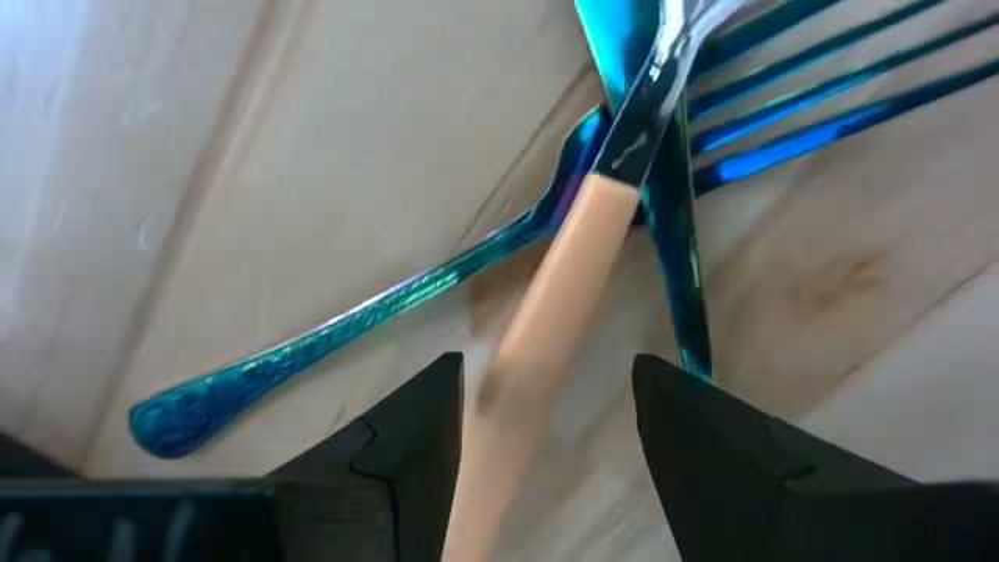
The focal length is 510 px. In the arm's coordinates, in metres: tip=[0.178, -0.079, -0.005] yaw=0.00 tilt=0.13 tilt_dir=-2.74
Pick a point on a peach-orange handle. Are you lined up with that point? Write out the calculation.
Peach-orange handle: at (533, 359)
Going straight down, the gripper lands at: (550, 373)
Offset right in the image ≈ -0.004 m
Offset up in the image ≈ 0.006 m
Image right, in the arm's axes = (cos(yaw), sin(yaw)) = (cos(0.00), sin(0.00)) = (1.000, 0.000)
Image up, in the arm's axes = (-sin(yaw), cos(yaw)) = (0.000, 1.000)
Move = offset right × image right + offset up × image up = -0.004 × (1.000, 0.000) + 0.006 × (0.000, 1.000) = (-0.004, 0.006) m
Target = tip + move = (0.178, -0.079) + (-0.004, 0.006) = (0.174, -0.073) m
Length of the move = √((-0.004)² + 0.006²) = 0.007 m
Lined up (within 0.02 m)? 0.007 < 0.02, so yes
